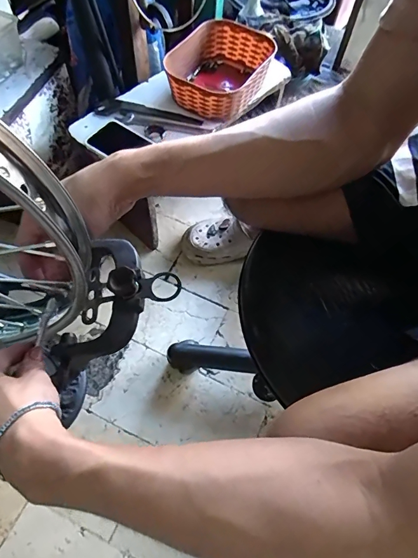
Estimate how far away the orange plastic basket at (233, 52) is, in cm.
74.4
